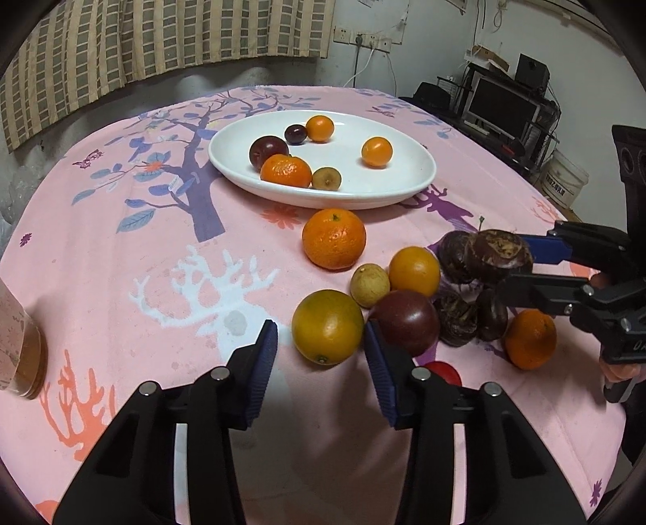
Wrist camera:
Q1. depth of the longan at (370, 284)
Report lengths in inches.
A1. 5.7 inches

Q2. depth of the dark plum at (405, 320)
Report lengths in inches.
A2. 4.5 inches

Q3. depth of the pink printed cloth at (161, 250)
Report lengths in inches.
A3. 6.5 inches

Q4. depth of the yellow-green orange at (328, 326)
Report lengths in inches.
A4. 4.3 inches

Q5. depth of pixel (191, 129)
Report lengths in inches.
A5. 12.5 inches

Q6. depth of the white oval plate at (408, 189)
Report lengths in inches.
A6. 7.4 inches

